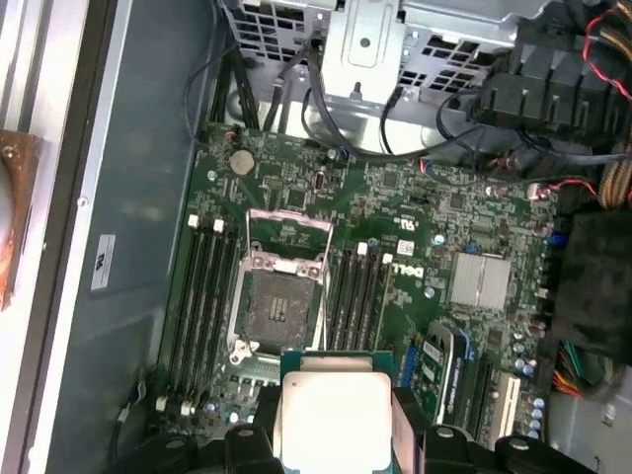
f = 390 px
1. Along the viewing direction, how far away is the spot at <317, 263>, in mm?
317 mm
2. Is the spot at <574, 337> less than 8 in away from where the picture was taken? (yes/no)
No
